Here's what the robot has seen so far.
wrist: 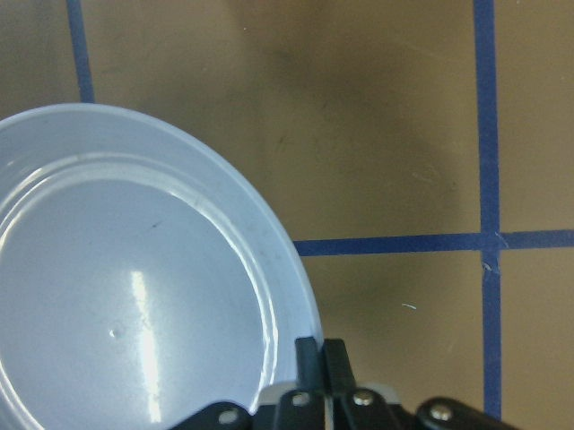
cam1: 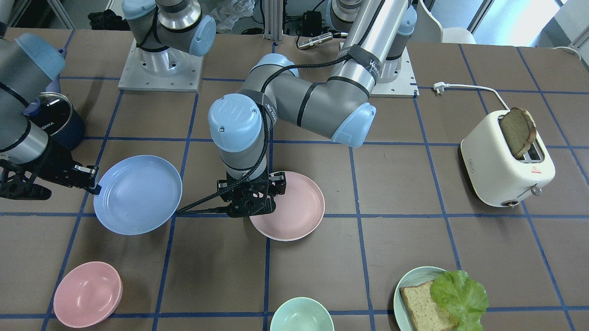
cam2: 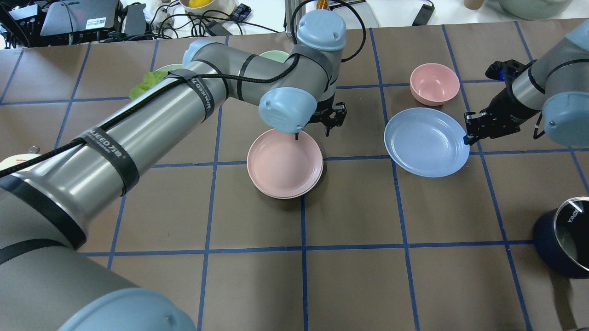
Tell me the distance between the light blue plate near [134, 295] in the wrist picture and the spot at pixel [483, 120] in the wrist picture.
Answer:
20 cm.
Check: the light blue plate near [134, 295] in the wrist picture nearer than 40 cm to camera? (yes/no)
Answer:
Yes.
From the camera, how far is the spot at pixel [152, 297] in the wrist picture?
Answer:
19 cm.
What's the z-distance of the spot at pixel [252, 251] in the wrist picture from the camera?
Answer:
18 cm.
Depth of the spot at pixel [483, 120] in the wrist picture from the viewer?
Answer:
22 cm.
